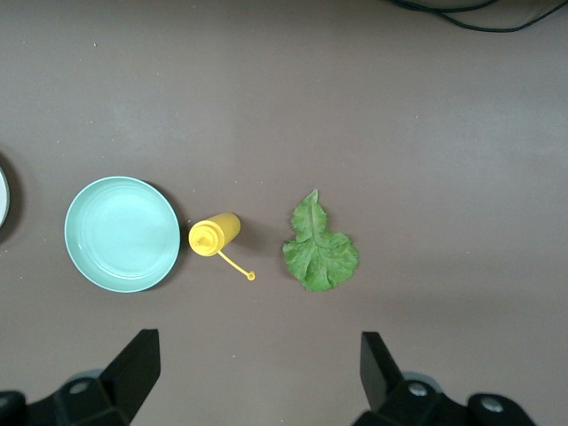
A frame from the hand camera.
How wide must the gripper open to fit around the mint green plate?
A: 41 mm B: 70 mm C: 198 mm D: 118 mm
C

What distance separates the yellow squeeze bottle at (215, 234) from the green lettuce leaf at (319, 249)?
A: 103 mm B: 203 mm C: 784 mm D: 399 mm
B

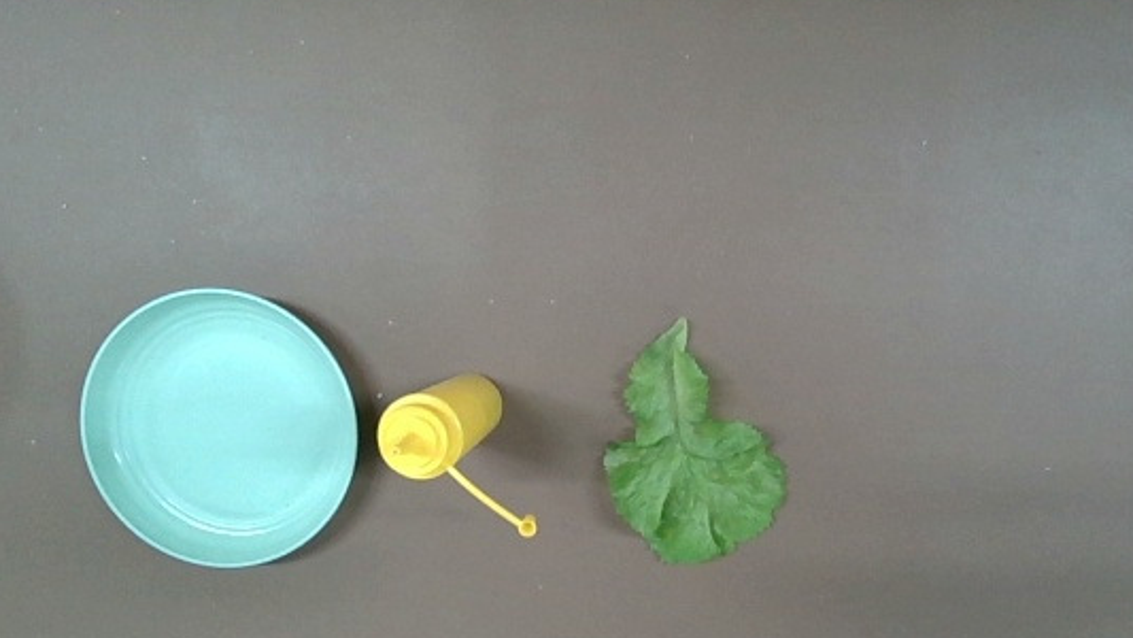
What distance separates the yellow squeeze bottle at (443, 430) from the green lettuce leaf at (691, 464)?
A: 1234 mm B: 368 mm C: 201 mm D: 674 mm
C

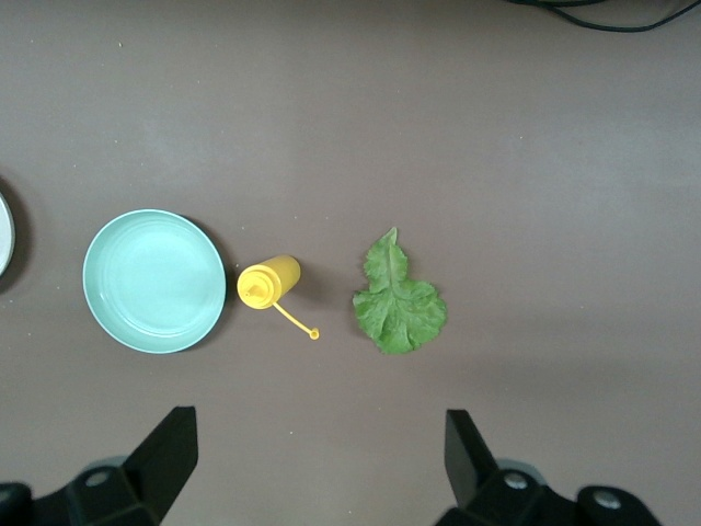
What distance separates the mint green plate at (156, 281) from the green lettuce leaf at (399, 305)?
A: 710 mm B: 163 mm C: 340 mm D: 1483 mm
C

